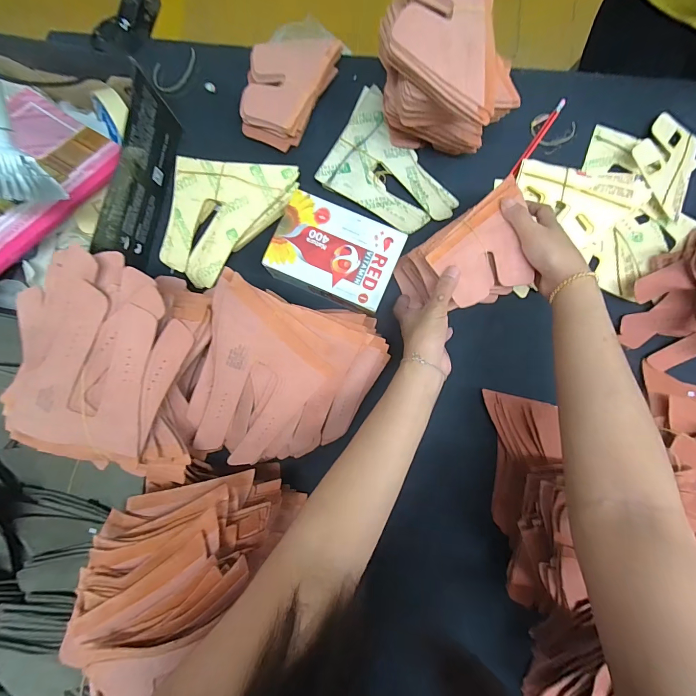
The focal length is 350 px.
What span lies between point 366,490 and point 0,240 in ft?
1.644

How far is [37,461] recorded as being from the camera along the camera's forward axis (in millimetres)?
444

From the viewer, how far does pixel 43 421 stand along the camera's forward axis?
0.337 metres

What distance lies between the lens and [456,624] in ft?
1.553

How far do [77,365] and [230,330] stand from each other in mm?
136

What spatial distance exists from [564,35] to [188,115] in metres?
1.508

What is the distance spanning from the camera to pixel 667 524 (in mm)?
254

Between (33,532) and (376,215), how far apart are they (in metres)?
0.579

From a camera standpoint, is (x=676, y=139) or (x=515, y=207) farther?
(x=676, y=139)

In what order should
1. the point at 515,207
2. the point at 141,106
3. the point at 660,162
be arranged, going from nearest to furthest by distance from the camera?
1. the point at 515,207
2. the point at 141,106
3. the point at 660,162

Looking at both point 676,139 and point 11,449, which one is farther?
point 676,139

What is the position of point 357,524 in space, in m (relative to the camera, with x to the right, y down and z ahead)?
(0.008, 0.152, 0.305)

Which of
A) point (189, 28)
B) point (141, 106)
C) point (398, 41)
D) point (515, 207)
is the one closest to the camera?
point (398, 41)

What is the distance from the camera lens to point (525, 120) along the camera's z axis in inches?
20.31

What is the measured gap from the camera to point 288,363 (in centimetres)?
37.1

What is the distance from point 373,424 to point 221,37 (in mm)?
2045

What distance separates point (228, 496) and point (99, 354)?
0.586 feet

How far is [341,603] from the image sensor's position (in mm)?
262

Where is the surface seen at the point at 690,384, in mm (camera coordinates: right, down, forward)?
(465, 50, 481)

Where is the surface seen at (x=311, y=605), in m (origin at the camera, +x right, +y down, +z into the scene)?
(-0.026, 0.179, 0.247)

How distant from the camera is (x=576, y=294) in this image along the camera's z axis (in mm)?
354

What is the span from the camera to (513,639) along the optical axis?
0.451 m
